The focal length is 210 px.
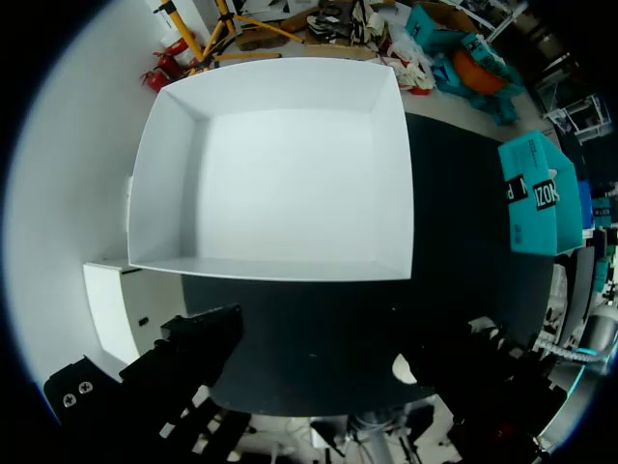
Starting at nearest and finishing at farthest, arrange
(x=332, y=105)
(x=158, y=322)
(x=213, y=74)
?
(x=213, y=74) → (x=332, y=105) → (x=158, y=322)

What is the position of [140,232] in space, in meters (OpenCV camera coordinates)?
(-0.272, -0.008, 0.234)

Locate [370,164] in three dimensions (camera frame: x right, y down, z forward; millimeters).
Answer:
(101, -131, 344)

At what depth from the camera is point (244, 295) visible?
13.64 inches

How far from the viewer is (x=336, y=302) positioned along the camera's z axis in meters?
0.347

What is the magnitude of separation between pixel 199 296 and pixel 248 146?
305 mm

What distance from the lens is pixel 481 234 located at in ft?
1.137

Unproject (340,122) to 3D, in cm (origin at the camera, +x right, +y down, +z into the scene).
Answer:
(5.0, -21.8, 34.2)

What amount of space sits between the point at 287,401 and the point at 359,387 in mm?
167

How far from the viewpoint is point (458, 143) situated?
34.5 cm

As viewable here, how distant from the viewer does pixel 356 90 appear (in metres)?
0.274

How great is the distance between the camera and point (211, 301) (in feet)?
1.137

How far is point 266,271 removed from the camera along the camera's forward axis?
242 mm

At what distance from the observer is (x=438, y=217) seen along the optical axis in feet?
1.137

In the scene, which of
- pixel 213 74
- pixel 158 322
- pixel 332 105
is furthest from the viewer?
pixel 158 322

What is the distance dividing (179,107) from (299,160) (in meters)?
0.275

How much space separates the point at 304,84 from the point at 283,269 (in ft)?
0.964

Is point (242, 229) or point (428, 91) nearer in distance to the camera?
point (242, 229)

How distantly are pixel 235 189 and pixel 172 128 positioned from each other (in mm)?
184

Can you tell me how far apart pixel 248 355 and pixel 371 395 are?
290 mm

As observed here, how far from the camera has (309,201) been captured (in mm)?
345

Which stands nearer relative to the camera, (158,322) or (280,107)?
(280,107)

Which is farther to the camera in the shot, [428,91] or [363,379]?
[428,91]
